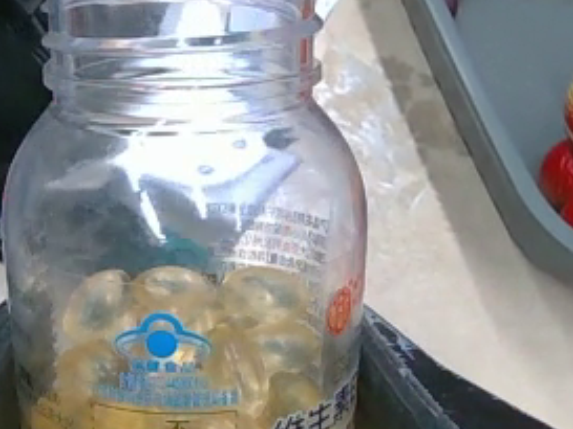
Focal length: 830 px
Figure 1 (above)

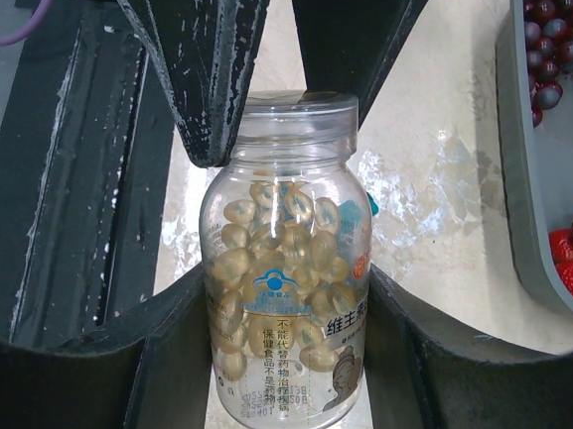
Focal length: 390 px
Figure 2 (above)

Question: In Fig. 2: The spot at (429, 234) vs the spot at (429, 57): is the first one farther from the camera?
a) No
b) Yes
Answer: a)

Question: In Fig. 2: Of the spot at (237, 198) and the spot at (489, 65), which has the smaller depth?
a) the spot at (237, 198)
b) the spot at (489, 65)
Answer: a)

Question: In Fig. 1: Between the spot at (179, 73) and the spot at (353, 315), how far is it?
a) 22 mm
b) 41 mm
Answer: b)

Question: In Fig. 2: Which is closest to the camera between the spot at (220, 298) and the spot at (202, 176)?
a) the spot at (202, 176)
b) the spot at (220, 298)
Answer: b)

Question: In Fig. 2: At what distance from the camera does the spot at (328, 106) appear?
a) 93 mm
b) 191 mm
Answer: a)

